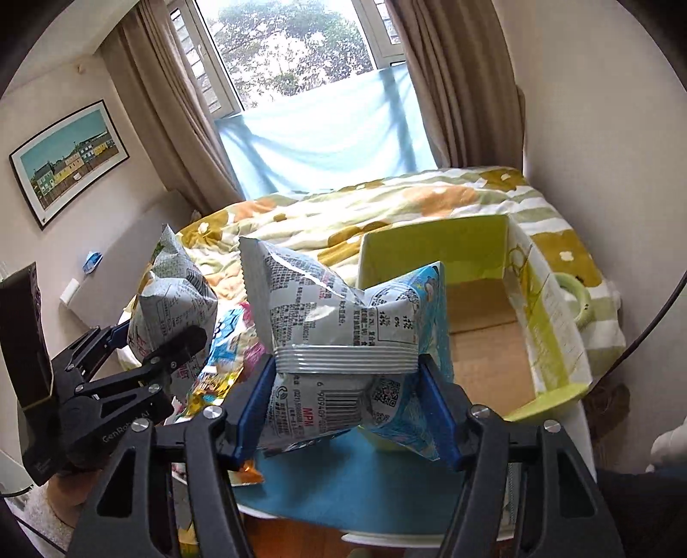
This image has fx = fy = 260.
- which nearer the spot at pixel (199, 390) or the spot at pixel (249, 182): the spot at pixel (199, 390)
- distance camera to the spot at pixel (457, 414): 72 mm
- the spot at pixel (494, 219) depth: 352 mm
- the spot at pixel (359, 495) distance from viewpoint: 253 mm
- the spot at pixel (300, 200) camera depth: 1368 mm
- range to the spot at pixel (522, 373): 280 mm
